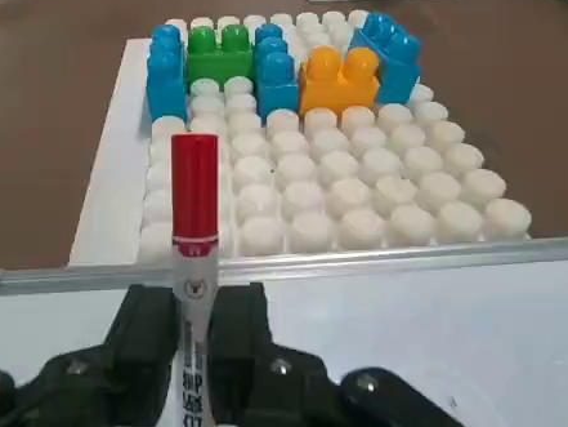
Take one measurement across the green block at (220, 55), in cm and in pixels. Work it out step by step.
Real span ≈ 5.9 cm
Endpoints: (188, 55), (251, 55)
Apparent span = 251 − 188 = 63 px
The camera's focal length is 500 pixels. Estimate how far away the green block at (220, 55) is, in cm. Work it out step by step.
Distance = focal length × real span ÷ apparent span = 500 × 5.9 ÷ 63 = 46.8 cm
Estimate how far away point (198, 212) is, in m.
0.13
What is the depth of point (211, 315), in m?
0.13
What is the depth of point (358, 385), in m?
0.10
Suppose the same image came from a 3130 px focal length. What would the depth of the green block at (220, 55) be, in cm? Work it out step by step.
Distance = focal length × real span ÷ apparent span = 3130 × 5.9 ÷ 63 = 293.1 cm
